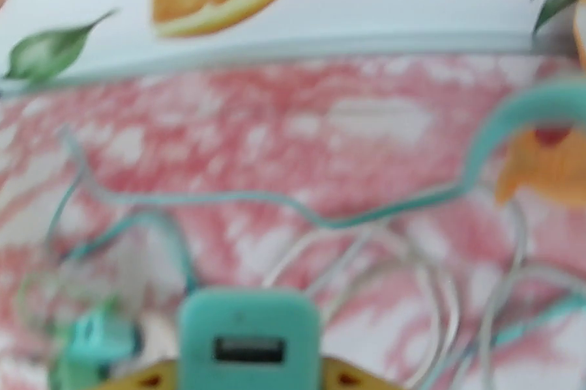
Suppose a depth sensor's output is colored so far things are bright and near things are dark. Which of the teal plug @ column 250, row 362 or the orange plush toy shows up brighter? Answer: the orange plush toy
With x counting up from the image's left edge, would assigning the teal plug's x to the orange plush toy by mistake give an x that is too small or too large? Answer: too small
If depth keying removed only the more distant of the orange plush toy and the teal plug, would the teal plug stay in the picture? Answer: yes
If the photo were flipped upside down, which of the orange plush toy or the teal plug would end up nearer the top edge? Answer: the teal plug
Would light from a torch held at the orange plush toy have to travel right or left across the picture to reach the teal plug? Answer: left
